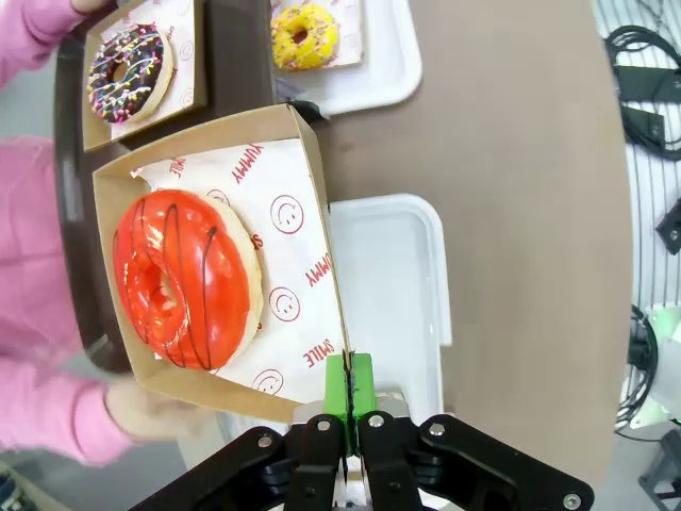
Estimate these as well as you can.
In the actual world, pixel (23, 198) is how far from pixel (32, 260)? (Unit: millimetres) It comes to 92 millimeters.
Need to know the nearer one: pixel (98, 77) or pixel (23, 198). I'd say pixel (98, 77).
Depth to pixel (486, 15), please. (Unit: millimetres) Roughly 387 millimeters from the viewpoint.
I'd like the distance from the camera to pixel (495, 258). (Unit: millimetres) Close to 437 millimeters.
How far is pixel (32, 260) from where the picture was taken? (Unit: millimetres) I'd estimate 434 millimeters.
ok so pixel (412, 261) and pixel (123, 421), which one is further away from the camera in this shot Probably pixel (412, 261).
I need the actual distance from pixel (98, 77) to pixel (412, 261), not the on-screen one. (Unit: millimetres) roughly 392 millimeters
